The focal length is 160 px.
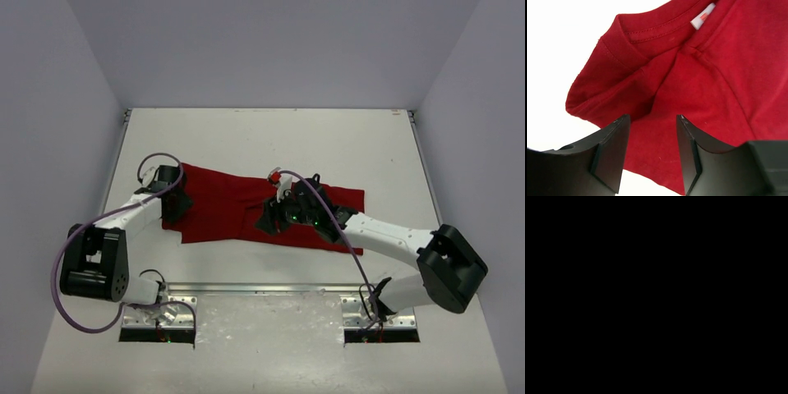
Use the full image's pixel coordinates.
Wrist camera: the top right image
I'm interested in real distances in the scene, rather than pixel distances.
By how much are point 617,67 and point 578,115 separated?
0.06 metres

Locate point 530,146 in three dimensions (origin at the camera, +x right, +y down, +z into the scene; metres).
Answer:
(-0.141, 0.050, 0.173)

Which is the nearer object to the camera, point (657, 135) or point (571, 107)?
point (571, 107)

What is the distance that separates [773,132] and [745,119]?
0.05 m

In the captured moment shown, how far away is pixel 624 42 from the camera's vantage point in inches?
5.70

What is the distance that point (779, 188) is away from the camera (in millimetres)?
29

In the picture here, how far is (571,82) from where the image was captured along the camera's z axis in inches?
6.23

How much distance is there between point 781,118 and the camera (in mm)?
215

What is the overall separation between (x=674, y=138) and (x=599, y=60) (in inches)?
4.94

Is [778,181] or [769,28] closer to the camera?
[778,181]

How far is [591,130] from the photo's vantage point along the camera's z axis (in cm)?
18.2

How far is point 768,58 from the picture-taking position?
0.553 feet

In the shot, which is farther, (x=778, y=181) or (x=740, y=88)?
(x=740, y=88)

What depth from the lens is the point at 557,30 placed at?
0.14 m

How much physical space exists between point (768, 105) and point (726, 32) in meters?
0.11

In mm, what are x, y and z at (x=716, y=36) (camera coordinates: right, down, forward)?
(56, -61, 153)

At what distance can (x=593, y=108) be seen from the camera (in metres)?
0.15
